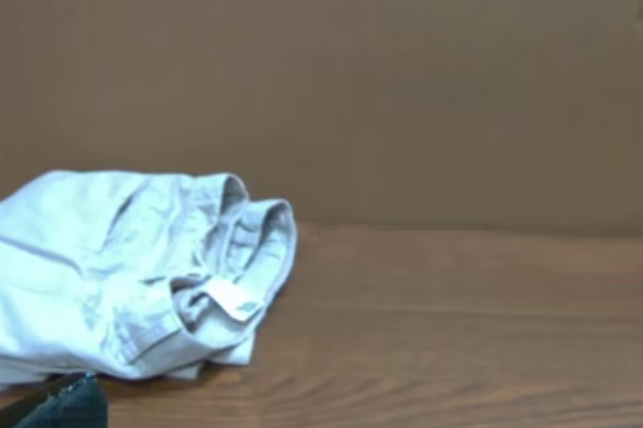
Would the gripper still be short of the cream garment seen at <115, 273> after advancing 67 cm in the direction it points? no
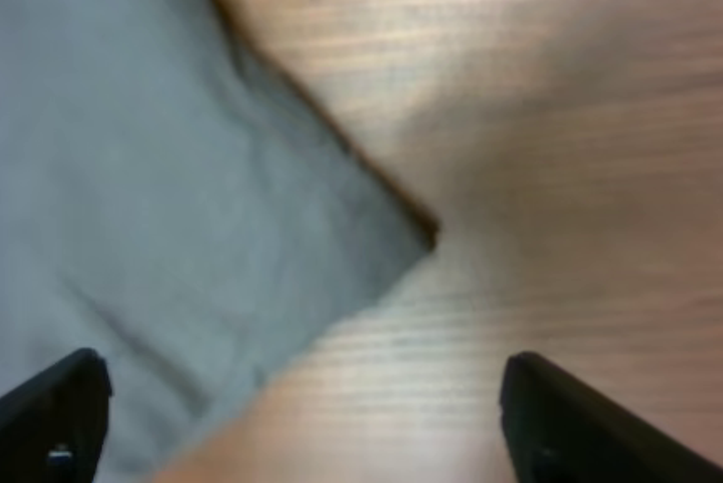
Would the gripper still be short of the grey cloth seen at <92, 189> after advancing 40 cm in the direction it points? no
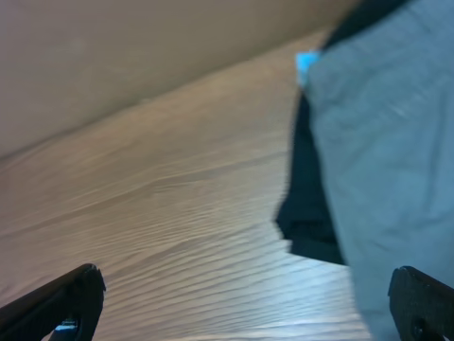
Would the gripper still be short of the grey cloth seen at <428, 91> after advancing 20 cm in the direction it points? yes
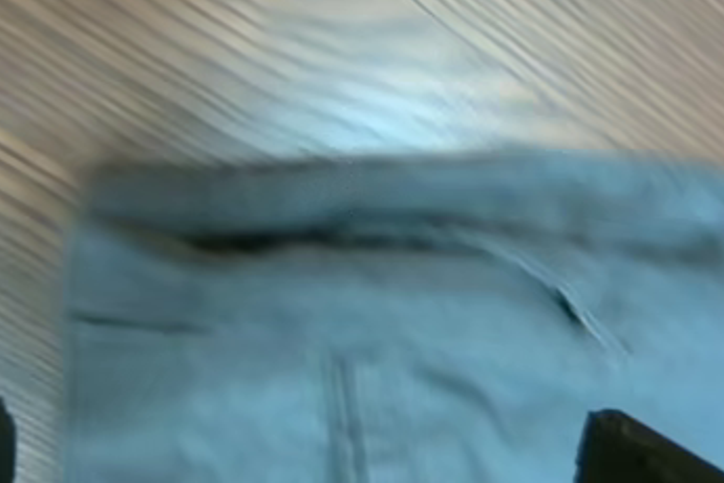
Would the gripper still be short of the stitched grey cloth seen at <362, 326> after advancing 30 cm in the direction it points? no
